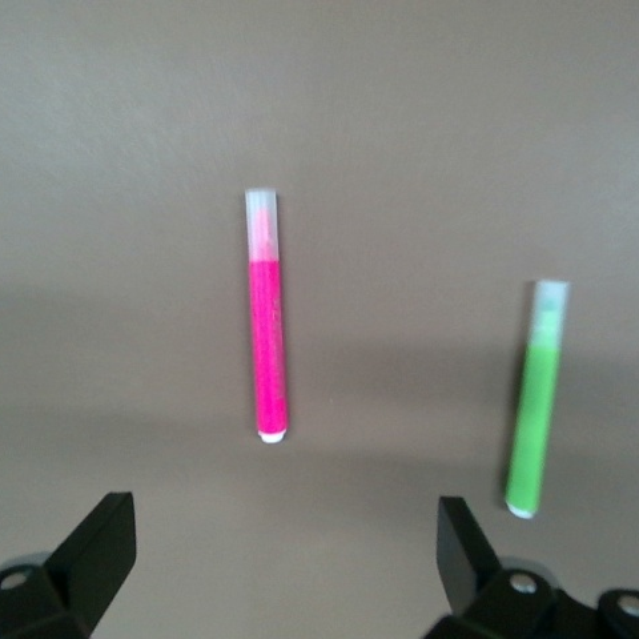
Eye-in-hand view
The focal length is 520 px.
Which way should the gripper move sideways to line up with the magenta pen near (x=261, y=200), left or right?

Left

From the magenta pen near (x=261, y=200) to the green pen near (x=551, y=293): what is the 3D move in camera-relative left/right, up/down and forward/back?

Right: 5.9 inches / down: 1.8 inches / forward: 0.4 inches

